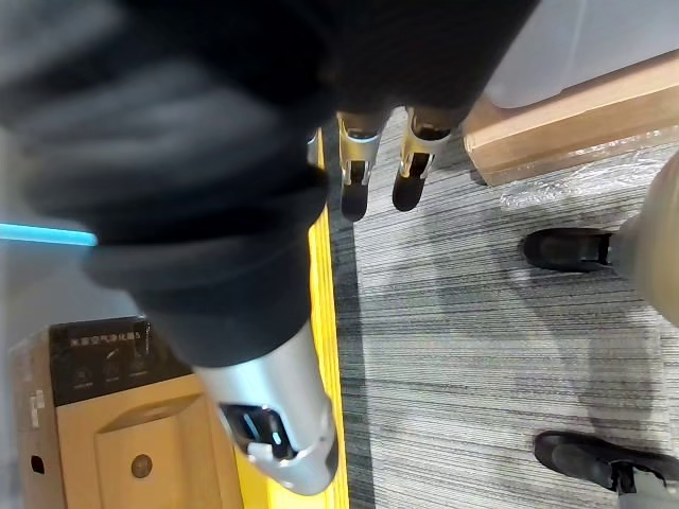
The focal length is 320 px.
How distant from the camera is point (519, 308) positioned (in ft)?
1.757

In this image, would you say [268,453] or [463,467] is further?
[463,467]

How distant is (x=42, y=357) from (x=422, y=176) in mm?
583

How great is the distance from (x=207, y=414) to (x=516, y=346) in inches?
22.42

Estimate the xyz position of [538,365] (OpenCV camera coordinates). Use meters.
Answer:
(0.334, 0.160, 0.520)

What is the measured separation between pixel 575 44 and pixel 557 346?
0.431 m

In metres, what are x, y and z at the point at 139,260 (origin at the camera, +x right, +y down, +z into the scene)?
(-0.036, -0.001, 0.060)

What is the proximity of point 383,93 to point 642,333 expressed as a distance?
0.593m

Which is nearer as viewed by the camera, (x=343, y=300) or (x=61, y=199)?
(x=61, y=199)

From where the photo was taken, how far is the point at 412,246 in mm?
640

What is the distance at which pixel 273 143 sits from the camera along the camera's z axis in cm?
5.4

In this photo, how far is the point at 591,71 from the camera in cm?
28.8

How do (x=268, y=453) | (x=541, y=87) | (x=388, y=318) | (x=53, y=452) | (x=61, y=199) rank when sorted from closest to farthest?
(x=61, y=199), (x=268, y=453), (x=541, y=87), (x=53, y=452), (x=388, y=318)

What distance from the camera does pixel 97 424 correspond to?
1.552 ft

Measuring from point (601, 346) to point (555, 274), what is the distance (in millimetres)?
121

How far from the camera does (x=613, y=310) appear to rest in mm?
472

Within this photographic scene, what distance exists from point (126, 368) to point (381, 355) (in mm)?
460

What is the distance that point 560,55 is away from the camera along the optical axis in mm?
258

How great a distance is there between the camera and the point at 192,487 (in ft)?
1.819

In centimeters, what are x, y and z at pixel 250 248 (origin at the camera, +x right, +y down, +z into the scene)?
(-1.5, -0.3, 6.1)

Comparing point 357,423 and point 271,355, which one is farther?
point 357,423

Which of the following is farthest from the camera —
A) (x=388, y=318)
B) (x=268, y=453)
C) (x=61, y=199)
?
(x=388, y=318)

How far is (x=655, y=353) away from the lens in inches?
17.56
